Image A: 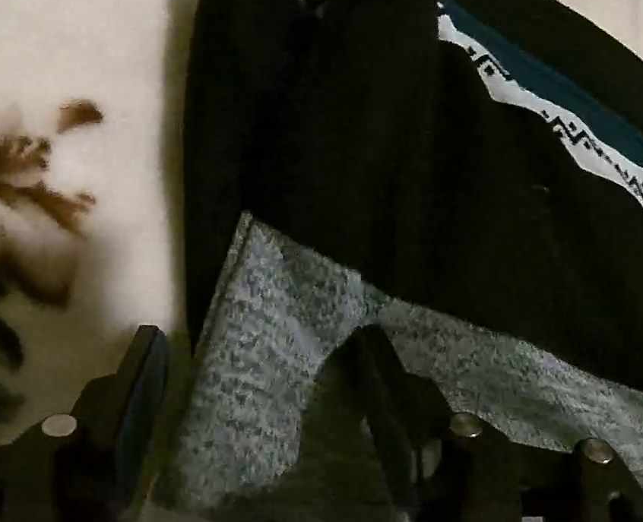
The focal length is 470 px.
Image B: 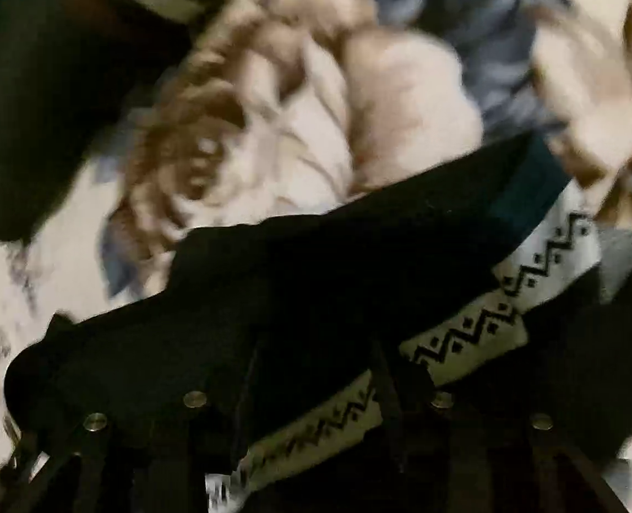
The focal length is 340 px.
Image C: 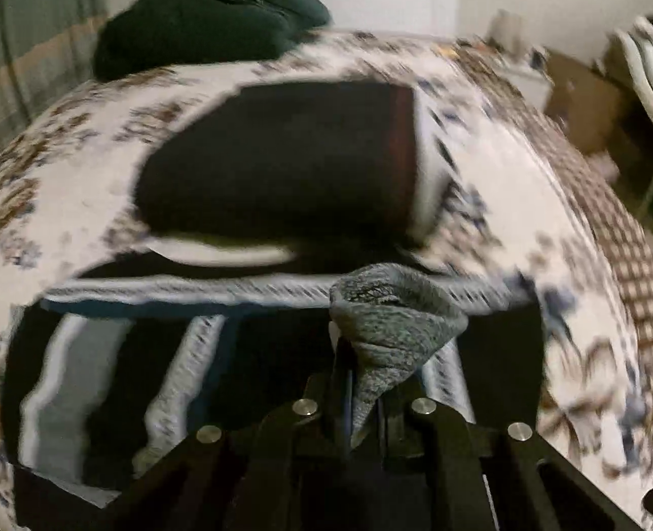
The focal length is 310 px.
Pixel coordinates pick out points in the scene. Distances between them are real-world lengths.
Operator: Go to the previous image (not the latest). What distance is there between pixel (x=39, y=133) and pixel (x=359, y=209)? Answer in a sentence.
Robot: The vector from pixel (x=39, y=133) to pixel (x=359, y=209) has a length of 20.6 cm.
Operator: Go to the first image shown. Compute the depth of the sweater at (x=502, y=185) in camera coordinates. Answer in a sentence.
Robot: The distance between the lens and the sweater at (x=502, y=185) is 11.6 cm.
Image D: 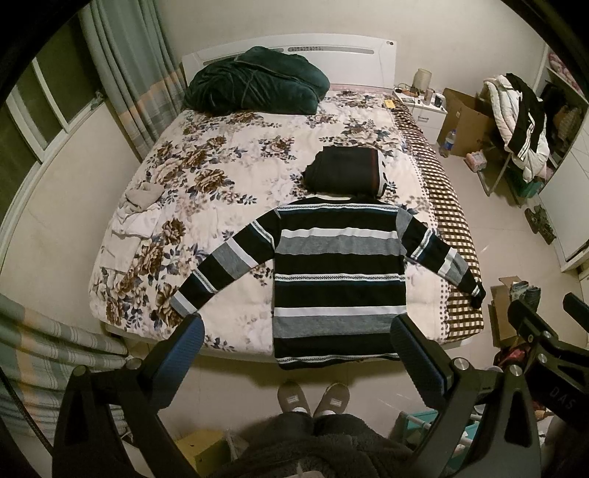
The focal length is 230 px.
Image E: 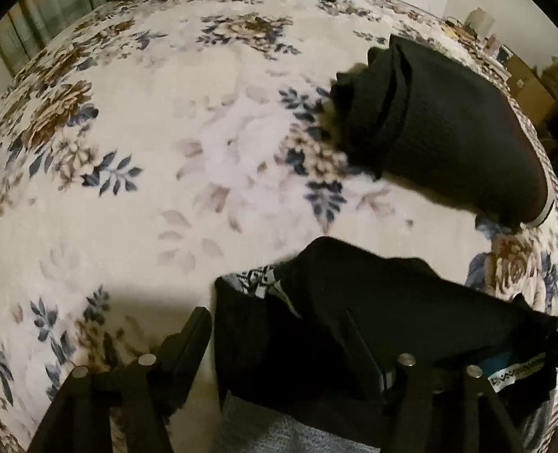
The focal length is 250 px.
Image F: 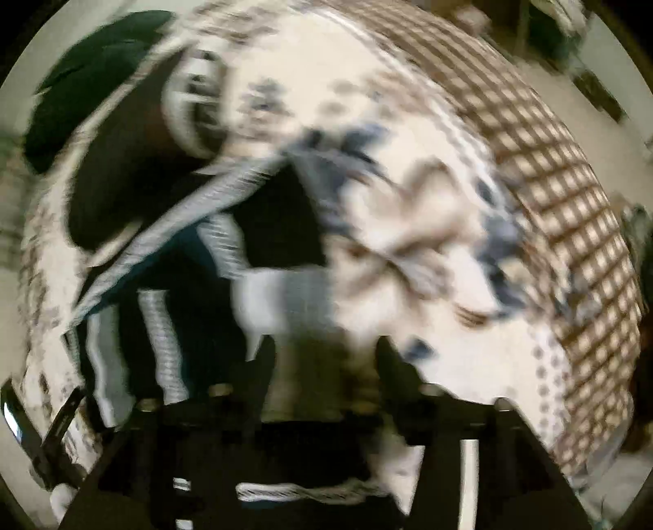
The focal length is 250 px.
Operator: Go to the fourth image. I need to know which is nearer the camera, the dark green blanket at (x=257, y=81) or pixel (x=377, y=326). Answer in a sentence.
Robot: Comparing the dark green blanket at (x=257, y=81) with pixel (x=377, y=326), the nearer to the camera is pixel (x=377, y=326).
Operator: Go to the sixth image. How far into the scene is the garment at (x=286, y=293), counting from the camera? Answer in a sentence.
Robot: In camera coordinates, the garment at (x=286, y=293) has a depth of 20.7 cm.
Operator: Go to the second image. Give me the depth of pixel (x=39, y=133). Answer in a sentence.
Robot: Pixel (x=39, y=133) is at a depth of 15.4 cm.
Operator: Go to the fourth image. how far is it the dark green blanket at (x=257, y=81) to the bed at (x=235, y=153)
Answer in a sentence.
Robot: The real-world distance between the dark green blanket at (x=257, y=81) and the bed at (x=235, y=153) is approximately 55.8 cm.
